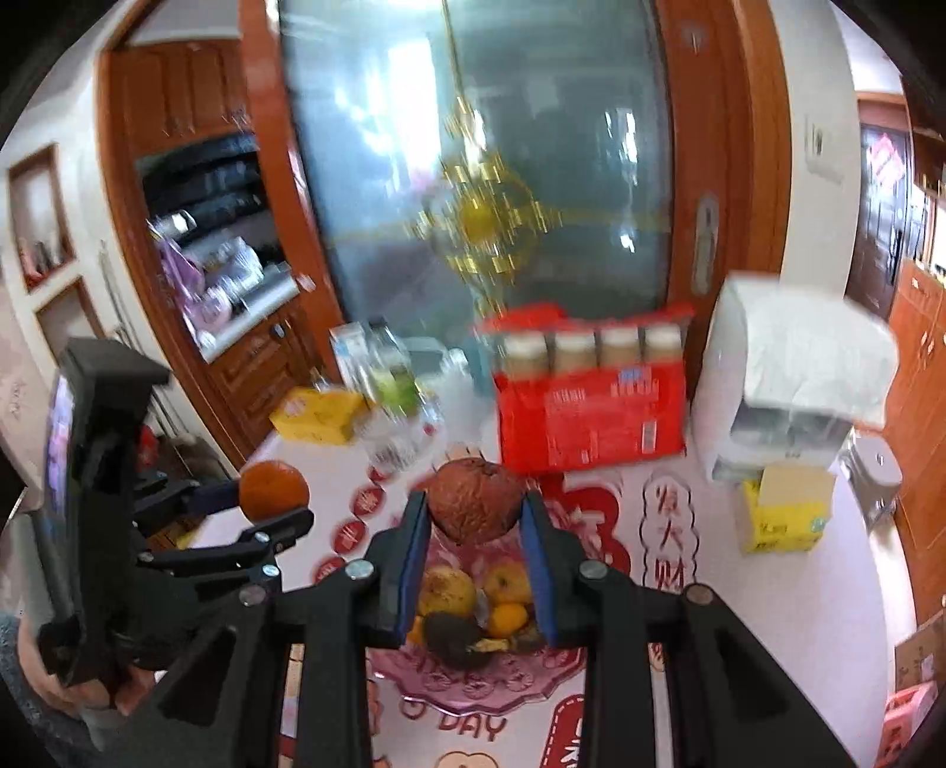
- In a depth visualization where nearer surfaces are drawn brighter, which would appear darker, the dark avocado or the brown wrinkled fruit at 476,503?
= the dark avocado
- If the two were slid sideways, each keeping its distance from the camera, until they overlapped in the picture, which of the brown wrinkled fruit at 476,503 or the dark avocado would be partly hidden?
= the dark avocado
